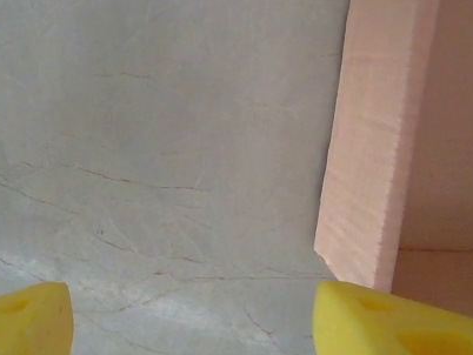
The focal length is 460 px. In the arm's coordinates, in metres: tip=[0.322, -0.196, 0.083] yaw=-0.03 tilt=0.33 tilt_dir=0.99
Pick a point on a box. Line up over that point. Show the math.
Box: at (445, 212)
Going straight down, the gripper lands at: (157, 203)
Offset right in the picture ≈ 0.107 m
Offset up in the picture ≈ -0.010 m
Picture right, in the arm's axes = (cos(yaw), sin(yaw)) = (cos(-0.03), sin(-0.03)) = (1.000, -0.030)
Picture up, in the arm's axes = (-sin(yaw), cos(yaw)) = (0.030, 1.000)
Move = offset right × picture right + offset up × picture up = 0.107 × (1.000, -0.030) + (-0.010) × (0.030, 1.000) = (0.107, -0.013) m
Goal = tip + move = (0.322, -0.196) + (0.107, -0.013) = (0.429, -0.209) m
Length of the move = √(0.107² + (-0.013)²) = 0.108 m
Lined up to begin with (within 0.02 m)? 0.108 ≥ 0.02, so no
